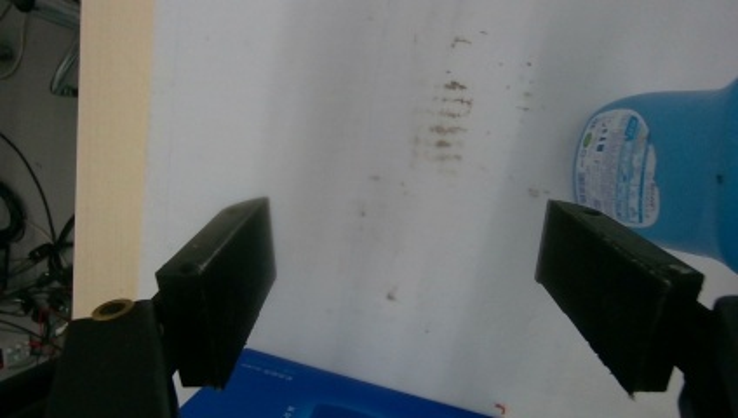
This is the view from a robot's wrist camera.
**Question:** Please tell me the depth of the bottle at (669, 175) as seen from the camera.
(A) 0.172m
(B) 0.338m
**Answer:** (A) 0.172m

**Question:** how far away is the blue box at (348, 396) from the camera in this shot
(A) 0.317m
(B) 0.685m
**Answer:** (A) 0.317m

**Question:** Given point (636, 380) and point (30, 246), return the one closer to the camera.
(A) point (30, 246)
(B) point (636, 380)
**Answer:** (B) point (636, 380)

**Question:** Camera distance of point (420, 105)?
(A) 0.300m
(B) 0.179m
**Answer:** (A) 0.300m

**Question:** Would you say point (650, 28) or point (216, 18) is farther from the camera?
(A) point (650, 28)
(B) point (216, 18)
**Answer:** (B) point (216, 18)

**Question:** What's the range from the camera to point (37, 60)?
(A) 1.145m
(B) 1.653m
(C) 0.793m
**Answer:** (A) 1.145m

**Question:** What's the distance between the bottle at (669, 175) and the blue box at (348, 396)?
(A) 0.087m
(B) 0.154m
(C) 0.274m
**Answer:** (C) 0.274m

